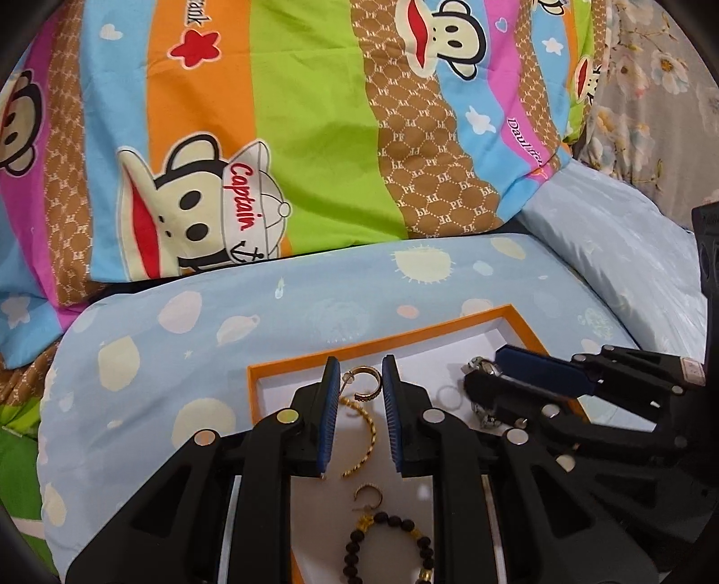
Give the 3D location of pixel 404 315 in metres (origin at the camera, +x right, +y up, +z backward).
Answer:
(0.038, -0.020, -0.231)

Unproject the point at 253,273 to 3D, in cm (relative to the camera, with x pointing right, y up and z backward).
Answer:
(-10.0, 1.7, -24.6)

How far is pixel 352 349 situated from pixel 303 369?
35 mm

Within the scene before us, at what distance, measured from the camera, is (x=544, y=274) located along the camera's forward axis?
28.7 cm

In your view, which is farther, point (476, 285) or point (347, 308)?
point (476, 285)

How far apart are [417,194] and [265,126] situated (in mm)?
209

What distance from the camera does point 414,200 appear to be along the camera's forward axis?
0.335 m

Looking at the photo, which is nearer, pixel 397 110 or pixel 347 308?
pixel 347 308

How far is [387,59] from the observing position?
28.9 centimetres

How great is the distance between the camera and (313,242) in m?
0.310

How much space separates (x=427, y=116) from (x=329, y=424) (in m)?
0.395

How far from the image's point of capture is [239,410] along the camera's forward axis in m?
0.161

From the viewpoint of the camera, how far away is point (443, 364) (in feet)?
0.646

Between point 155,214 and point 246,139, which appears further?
point 246,139

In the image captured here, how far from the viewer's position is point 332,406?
3.60 inches

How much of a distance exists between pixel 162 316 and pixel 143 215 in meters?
0.129

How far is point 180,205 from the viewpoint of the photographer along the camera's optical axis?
0.235 metres

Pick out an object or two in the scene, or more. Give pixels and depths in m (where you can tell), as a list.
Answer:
- small gold hoop earring (365, 382)
- striped cartoon-monkey quilt (292, 112): 0.268 m
